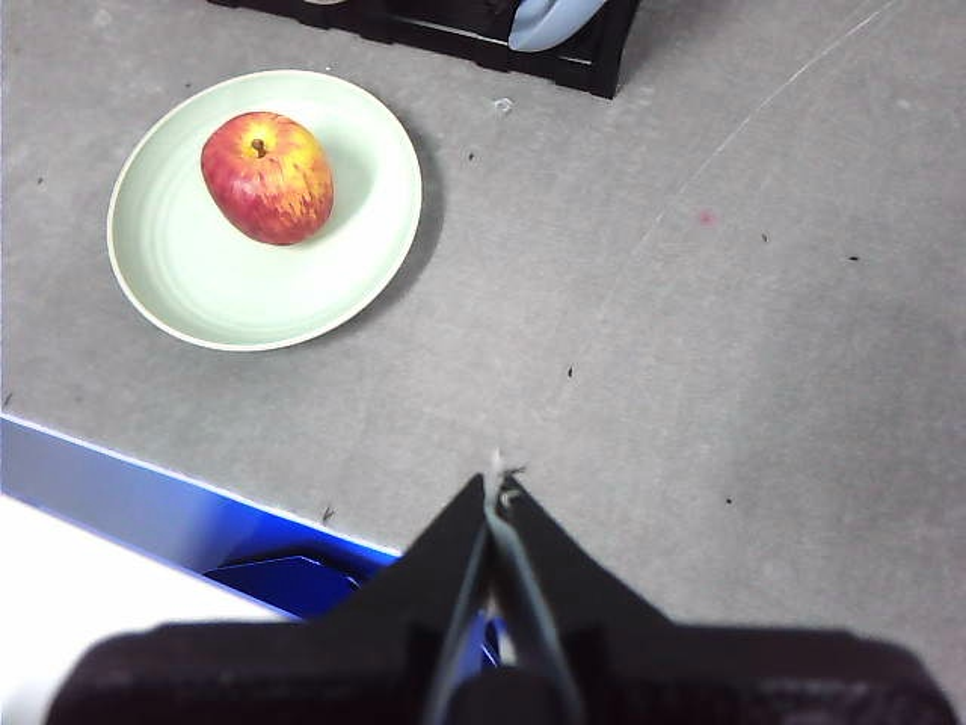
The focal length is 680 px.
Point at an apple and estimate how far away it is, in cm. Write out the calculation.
Location: (266, 172)
Edge pixels: (215, 204), (322, 151)
Size in the image = sqrt((322 - 215)**2 + (204 - 151)**2) = 119 px
Physical size ~ 6.8 cm
Distance = focal length * physical size / size in the image = 680 * 6.8 / 119 = 38.9 cm
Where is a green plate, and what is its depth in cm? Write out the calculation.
Location: (216, 287)
Edge pixels: (120, 283), (409, 139)
Size in the image = sqrt((409 - 120)**2 + (283 - 139)**2) = 323 px
Physical size ~ 19.8 cm
Distance = focal length * physical size / size in the image = 680 * 19.8 / 323 = 41.7 cm
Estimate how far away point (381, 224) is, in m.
0.437
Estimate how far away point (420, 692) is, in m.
0.065
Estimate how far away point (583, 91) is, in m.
0.466
